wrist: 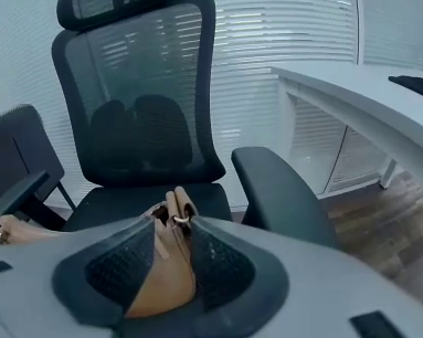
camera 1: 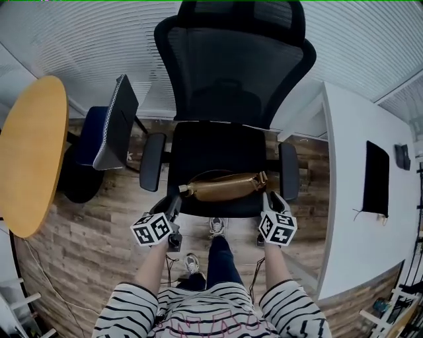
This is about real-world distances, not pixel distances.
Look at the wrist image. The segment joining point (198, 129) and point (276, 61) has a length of 388 millimeters.
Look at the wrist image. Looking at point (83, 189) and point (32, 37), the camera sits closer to point (32, 37).
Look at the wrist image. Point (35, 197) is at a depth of 302 millimeters.
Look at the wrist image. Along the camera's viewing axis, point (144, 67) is 364 millimeters out.
